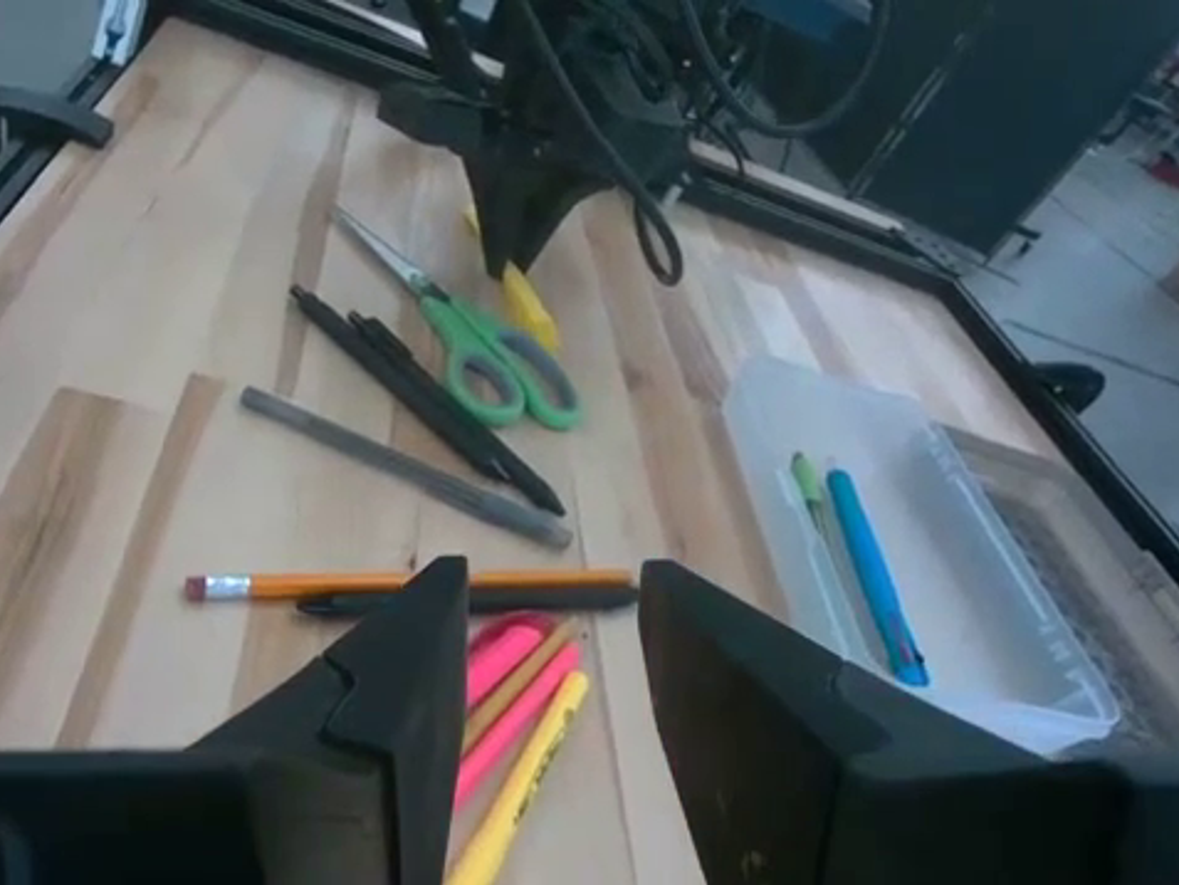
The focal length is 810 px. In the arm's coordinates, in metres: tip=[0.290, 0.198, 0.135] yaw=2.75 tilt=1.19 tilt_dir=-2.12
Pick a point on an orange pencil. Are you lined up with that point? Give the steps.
Orange pencil: pixel (320, 587)
Where the gripper would land if lowered vertically: below the picture
Error right in the picture ≈ -0.012 m
Error up in the picture ≈ 0.099 m
Picture right, in the arm's axes = (cos(yaw), sin(yaw)) = (cos(2.75), sin(2.75)) = (-0.924, 0.382)
Picture up, in the arm's axes = (-sin(yaw), cos(yaw)) = (-0.382, -0.924)
Move = error right × picture right + error up × picture up = -0.012 × (-0.924, 0.382) + 0.099 × (-0.382, -0.924) = (-0.027, -0.096) m
Goal = tip + move = (0.290, 0.198) + (-0.027, -0.096) = (0.263, 0.102) m
Distance to move = √((-0.027)² + (-0.096)²) = 0.100 m
Lined up (within 0.02 m)? 0.100 ≥ 0.02, so no
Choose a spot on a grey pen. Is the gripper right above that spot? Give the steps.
Grey pen: pixel (394, 463)
Where the gripper would land if lowered vertically: below the picture
Error right in the picture ≈ 0.011 m
Error up in the picture ≈ 0.171 m
Picture right, in the arm's axes = (cos(yaw), sin(yaw)) = (cos(2.75), sin(2.75)) = (-0.924, 0.382)
Picture up, in the arm's axes = (-sin(yaw), cos(yaw)) = (-0.382, -0.924)
Move = error right × picture right + error up × picture up = 0.011 × (-0.924, 0.382) + 0.171 × (-0.382, -0.924) = (-0.075, -0.154) m
Goal = tip + move = (0.290, 0.198) + (-0.075, -0.154) = (0.215, 0.044) m
Distance to move = √((-0.075)² + (-0.154)²) = 0.171 m
Lined up (within 0.02 m)? 0.171 ≥ 0.02, so no
